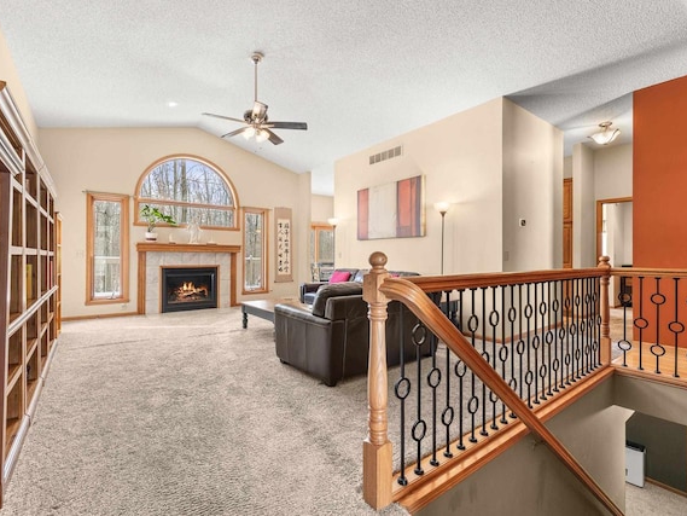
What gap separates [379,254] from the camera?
1.54 metres

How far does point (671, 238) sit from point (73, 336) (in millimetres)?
7246

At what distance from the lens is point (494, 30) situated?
3.31 metres

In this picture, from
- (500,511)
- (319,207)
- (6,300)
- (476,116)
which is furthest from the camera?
(319,207)

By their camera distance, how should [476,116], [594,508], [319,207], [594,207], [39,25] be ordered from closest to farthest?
[594,508] < [39,25] < [476,116] < [594,207] < [319,207]

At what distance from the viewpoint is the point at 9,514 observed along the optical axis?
1567 mm

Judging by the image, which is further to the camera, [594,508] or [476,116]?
[476,116]

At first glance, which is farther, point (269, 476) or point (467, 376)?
point (467, 376)

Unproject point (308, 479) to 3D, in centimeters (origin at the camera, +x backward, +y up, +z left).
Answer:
(-178, -106, 17)

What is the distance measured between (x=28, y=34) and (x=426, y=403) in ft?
16.9

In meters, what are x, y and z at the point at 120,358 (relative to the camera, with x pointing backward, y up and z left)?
(-3.92, -1.05, 2.34)

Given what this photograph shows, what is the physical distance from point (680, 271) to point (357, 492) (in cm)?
301

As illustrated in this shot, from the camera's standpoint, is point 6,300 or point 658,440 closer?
point 6,300

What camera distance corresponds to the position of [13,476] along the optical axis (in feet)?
6.01

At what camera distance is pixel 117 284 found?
675cm

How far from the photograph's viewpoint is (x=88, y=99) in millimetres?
5398

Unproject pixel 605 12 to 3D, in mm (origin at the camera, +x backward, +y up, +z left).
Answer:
(-2963, 2005, -2143)

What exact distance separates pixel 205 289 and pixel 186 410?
5247mm

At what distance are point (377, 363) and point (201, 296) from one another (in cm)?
664

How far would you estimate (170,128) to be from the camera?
23.5ft

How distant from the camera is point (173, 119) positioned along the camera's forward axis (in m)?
6.66

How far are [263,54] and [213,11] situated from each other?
82 centimetres

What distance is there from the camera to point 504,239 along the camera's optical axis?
179 inches
